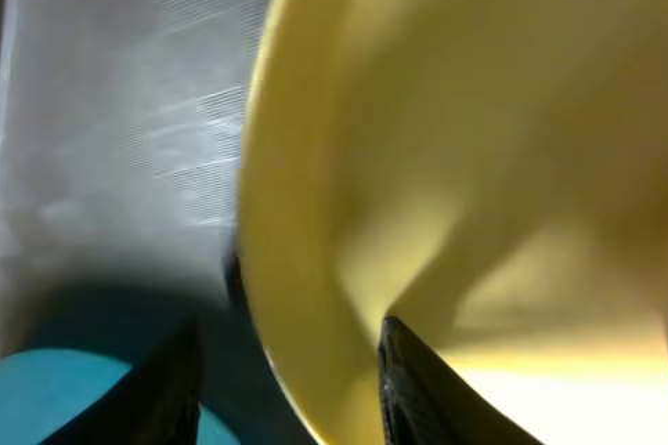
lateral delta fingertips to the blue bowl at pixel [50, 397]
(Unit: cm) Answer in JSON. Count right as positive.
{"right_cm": -5.9}
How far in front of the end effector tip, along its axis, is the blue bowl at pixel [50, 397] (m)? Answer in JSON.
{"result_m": 0.010}
